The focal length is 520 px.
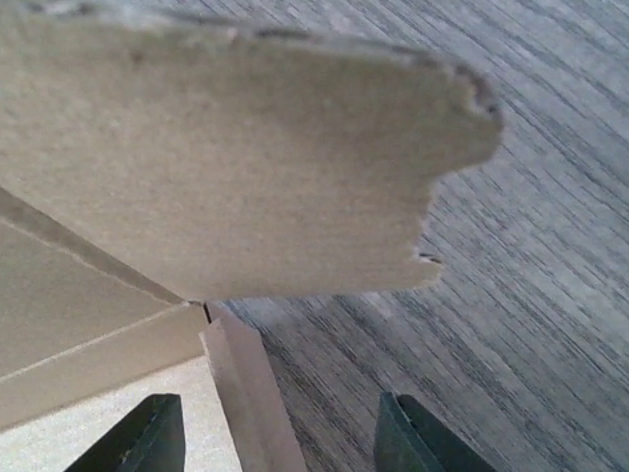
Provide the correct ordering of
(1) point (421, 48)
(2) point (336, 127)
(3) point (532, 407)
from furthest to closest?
1. (1) point (421, 48)
2. (3) point (532, 407)
3. (2) point (336, 127)

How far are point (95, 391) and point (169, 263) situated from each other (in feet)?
0.30

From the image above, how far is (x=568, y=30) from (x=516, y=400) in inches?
4.53

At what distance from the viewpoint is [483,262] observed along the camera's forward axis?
0.15 meters

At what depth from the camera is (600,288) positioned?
5.97 inches

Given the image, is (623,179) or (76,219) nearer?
(76,219)

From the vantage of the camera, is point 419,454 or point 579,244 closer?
point 419,454

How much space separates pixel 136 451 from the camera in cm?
7.0

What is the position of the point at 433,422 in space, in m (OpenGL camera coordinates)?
(0.018, -0.029, -0.081)

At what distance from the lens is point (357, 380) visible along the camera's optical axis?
15.0 cm

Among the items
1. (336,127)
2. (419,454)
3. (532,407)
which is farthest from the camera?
(532,407)

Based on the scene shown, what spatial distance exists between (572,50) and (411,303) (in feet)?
0.31

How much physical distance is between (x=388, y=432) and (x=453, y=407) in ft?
0.21

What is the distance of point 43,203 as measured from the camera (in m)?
0.06

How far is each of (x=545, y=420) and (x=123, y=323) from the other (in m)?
0.11

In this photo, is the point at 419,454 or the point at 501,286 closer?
the point at 419,454

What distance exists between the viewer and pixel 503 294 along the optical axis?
0.15 m

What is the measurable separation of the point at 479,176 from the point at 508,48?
1.73 inches

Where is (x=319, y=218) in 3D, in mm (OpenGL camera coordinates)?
(0, 2, -64)

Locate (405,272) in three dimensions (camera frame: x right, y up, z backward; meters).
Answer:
(0.014, -0.006, -0.080)

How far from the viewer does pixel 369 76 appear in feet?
0.14

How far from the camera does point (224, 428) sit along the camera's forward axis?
0.15m

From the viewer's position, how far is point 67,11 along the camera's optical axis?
3.6 centimetres
